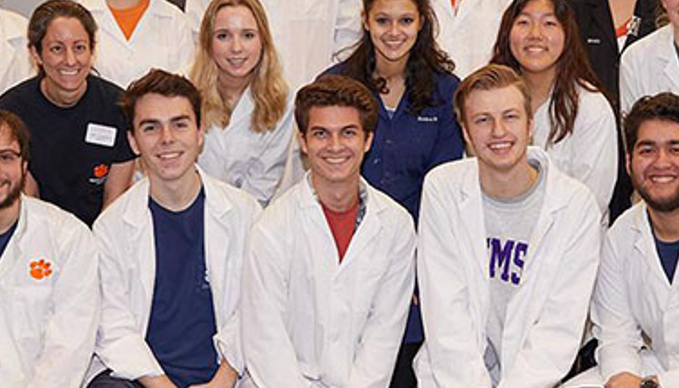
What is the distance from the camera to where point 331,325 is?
2.56 m

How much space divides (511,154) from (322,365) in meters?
0.77

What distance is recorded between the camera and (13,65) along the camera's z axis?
3.42 metres

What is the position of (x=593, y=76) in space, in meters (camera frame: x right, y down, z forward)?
(0.78, -0.36, 2.88)

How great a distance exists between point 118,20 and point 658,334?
2133 mm

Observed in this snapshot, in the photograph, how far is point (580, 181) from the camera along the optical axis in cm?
282

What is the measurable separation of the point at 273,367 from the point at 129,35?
4.88ft

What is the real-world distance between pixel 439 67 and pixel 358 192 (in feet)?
1.85

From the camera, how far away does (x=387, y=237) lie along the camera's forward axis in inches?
102

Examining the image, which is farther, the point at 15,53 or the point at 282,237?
the point at 15,53

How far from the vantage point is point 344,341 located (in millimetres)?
2575

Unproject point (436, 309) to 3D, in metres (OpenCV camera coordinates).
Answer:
(0.26, 0.31, 2.54)

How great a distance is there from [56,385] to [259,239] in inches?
25.5

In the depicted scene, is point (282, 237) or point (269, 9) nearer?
point (282, 237)

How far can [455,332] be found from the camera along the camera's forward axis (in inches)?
99.2

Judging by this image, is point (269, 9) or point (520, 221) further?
point (269, 9)

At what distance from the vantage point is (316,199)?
8.45 ft

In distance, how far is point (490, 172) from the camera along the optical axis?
8.34 feet

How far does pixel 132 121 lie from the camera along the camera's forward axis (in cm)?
265

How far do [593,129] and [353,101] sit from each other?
785mm

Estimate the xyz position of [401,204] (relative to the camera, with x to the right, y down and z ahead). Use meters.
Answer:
(0.19, 0.03, 2.92)
